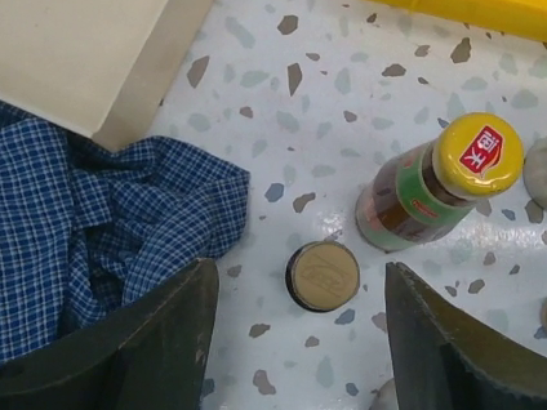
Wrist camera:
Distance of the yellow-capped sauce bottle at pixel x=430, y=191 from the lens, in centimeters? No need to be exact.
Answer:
Approximately 21 centimeters.
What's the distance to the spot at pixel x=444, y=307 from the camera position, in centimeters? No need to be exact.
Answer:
Approximately 10 centimeters.
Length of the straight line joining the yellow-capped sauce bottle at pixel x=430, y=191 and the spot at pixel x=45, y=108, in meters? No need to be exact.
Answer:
Approximately 0.30 meters.
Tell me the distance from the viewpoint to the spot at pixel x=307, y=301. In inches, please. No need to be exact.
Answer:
Approximately 8 inches.
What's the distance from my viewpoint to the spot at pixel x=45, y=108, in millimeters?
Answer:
Approximately 387 millimeters.
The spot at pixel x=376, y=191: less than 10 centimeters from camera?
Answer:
No.
